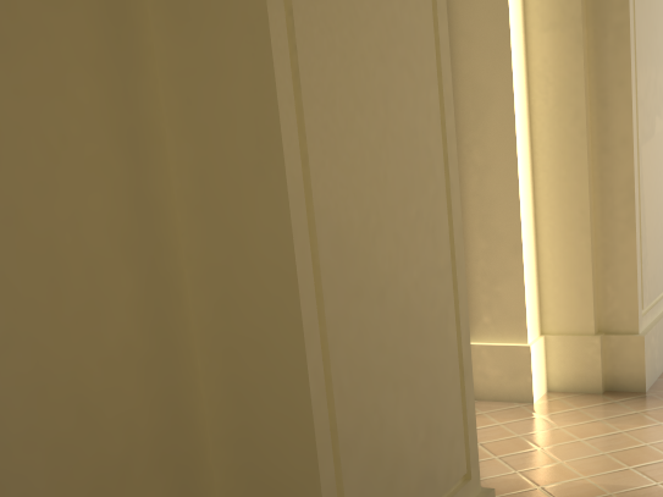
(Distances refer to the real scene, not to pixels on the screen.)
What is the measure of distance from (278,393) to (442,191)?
1334 mm

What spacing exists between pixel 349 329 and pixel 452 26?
4126mm

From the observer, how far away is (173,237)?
146 inches

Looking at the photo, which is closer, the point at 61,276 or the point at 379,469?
the point at 61,276

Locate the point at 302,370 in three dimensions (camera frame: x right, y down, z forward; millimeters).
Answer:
(-98, 411, 3584)

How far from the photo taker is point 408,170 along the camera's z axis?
14.0ft

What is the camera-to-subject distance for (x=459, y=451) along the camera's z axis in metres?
4.69

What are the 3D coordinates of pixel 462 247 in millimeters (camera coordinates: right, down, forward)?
(579, -4, 4731)

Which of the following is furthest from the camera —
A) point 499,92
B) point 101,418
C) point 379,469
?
point 499,92

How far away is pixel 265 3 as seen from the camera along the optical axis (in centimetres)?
341

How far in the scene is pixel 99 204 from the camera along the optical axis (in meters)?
3.39

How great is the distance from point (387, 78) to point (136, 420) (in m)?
1.59

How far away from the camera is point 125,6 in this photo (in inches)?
139

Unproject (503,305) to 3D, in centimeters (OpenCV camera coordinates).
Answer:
(124, 41, 761)

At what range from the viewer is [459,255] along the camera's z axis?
4704mm

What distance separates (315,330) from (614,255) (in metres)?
4.46

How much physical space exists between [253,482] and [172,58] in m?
1.47

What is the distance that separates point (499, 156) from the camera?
7.44m

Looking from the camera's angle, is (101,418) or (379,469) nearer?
(101,418)

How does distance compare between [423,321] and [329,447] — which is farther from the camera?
[423,321]

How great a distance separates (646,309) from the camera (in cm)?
788

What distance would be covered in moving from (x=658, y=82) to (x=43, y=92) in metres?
5.86

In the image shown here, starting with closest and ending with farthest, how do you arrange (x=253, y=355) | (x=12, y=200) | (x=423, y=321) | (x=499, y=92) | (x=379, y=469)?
(x=12, y=200)
(x=253, y=355)
(x=379, y=469)
(x=423, y=321)
(x=499, y=92)
